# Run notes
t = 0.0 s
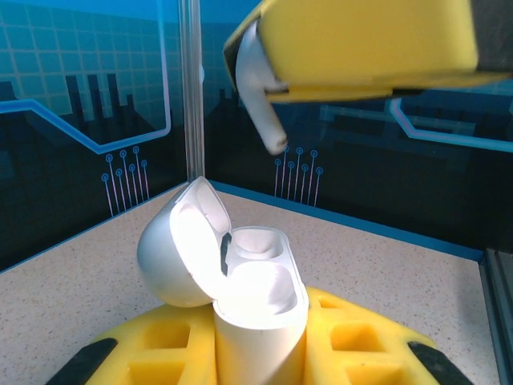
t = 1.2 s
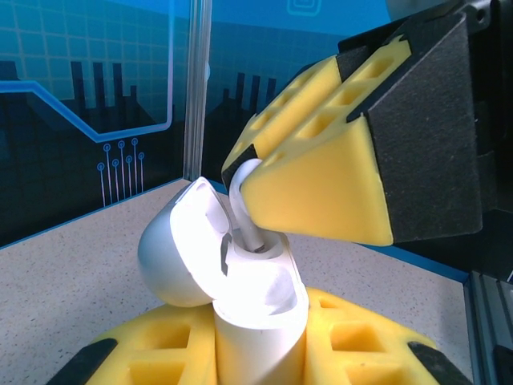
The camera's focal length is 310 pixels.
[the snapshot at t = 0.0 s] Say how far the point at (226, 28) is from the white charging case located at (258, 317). Approximately 78.9 cm
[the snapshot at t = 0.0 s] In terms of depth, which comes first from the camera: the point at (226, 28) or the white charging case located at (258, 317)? The white charging case located at (258, 317)
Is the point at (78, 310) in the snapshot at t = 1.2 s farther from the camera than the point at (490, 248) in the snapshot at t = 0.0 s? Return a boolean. False
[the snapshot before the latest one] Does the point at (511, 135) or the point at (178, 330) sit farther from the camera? The point at (511, 135)
